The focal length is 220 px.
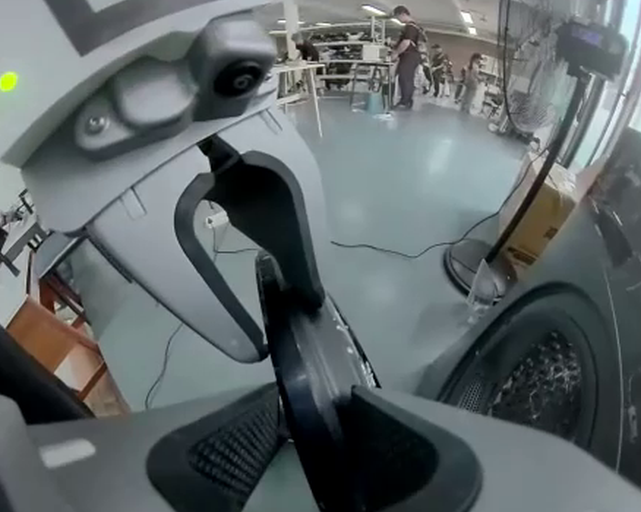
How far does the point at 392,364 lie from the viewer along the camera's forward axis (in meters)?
0.760

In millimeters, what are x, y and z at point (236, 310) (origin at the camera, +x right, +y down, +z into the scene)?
(-39, 25, 96)

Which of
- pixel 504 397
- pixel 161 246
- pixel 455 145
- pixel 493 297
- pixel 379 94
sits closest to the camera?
pixel 161 246

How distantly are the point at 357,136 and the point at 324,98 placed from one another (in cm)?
238.6

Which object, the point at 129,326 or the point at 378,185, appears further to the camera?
the point at 378,185

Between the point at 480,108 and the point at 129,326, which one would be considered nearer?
the point at 129,326

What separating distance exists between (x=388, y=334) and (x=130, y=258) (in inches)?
35.92

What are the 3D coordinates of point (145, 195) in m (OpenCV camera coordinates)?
(-0.063, -0.024, 0.068)

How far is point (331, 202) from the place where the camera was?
148.3cm

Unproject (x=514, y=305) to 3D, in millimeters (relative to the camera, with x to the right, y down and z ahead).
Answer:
(376, 86, 343)

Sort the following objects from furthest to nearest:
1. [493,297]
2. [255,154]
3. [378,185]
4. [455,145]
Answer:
[455,145]
[378,185]
[493,297]
[255,154]

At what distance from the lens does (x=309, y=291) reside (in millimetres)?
134

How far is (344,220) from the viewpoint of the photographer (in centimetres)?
135.0

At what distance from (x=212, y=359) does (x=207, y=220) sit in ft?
2.975

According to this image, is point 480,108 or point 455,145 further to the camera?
point 480,108

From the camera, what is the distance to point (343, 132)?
2.448 metres

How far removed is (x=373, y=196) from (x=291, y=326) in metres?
1.514

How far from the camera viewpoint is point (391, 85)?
2.915 meters

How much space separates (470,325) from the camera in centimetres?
82.4

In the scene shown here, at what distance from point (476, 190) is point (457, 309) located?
1199 millimetres

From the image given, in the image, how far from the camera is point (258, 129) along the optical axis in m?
0.097

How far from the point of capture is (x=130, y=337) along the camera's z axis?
2.749ft

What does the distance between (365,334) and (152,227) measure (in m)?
0.888
